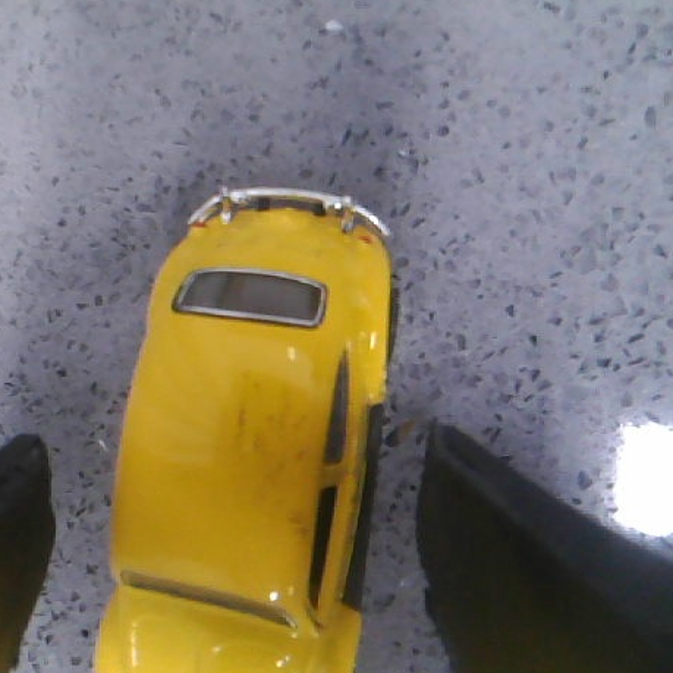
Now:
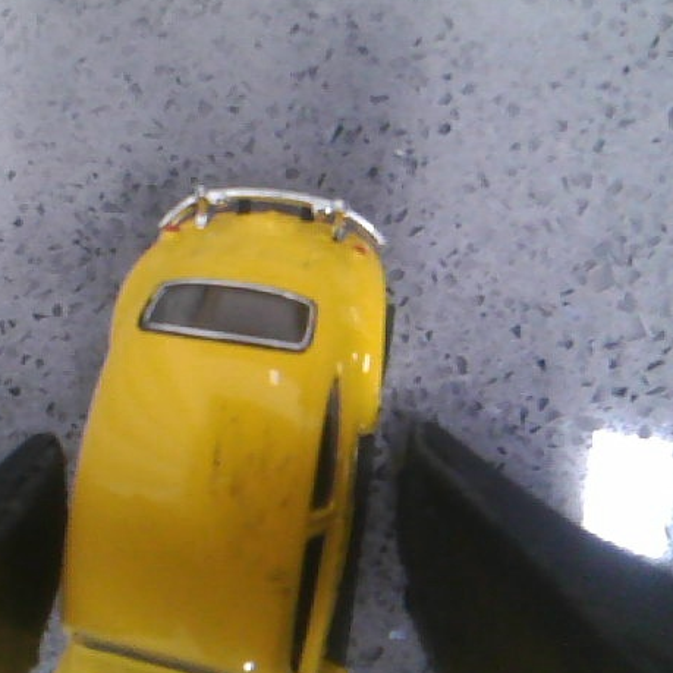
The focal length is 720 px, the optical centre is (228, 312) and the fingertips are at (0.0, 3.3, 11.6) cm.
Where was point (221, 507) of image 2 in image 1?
[246, 460]
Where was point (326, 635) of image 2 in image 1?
[341, 579]
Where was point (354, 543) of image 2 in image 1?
[365, 499]
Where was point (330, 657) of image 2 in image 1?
[346, 601]
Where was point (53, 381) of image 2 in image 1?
[96, 363]
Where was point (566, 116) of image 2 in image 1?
[552, 117]
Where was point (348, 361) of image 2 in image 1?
[356, 338]
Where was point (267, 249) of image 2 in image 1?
[284, 241]
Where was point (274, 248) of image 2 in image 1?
[290, 240]
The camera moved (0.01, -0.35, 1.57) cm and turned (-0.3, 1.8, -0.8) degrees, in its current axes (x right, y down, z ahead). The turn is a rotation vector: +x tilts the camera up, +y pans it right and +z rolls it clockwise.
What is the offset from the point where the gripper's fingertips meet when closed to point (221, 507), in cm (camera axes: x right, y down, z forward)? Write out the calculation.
Match in image 1: (246, 460)
Lens distortion: small
Corrected for the turn = (246, 460) rotated by (0.3, -1.8, 0.8) degrees = (221, 456)
Disparity in y = 456 - 507 = -51 px
Pixels from centre = 456 - 312 = 144 px
Depth = (focal length * move down - pixels from centre * move ahead) / disparity = (720 * (-0.35) - 144 * 1.57) / (-51) = (-252 - 226.08) / (-51) = -478.08 / (-51) = 9.4 cm
Right of the camera = (x - centre x) * depth / focal length = (221 - 228) * 9.4 / 720 = -0.1 cm
Down from the camera = (y - centre y) * depth / focal length = (507 - 312) * 9.4 / 720 = 2.5 cm
Offset = (right, down, depth) - fingertips = (-0.1, 2.5, 9.4) - (0.0, 3.3, 11.6) = (-0.1, -0.8, -2.2) cm
Between the fingers? maybe
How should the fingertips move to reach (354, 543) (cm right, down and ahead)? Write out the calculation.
Match in image 1: (365, 499)
Lens distortion: small
Corrected for the turn = (365, 499) rotated by (0.3, -1.8, 0.8) degrees = (339, 496)
Disparity in y = 496 - 543 = -47 px
Pixels from centre = 496 - 312 = 184 px
Depth = (focal length * move down - pixels from centre * move ahead) / disparity = (720 * (-0.35) - 184 * 1.57) / (-47) = (-252 - 288.88) / (-47) = -540.88 / (-47) = 11.5 cm
Right of the camera = (x - centre x) * depth / focal length = (354 - 228) * 11.5 / 720 = 2.0 cm
Down from the camera = (y - centre y) * depth / focal length = (543 - 312) * 11.5 / 720 = 3.7 cm
Offset = (right, down, depth) - fingertips = (2.0, 3.7, 11.5) - (0.0, 3.3, 11.6) = (2.0, 0.4, -0.1) cm
Between the fingers? maybe
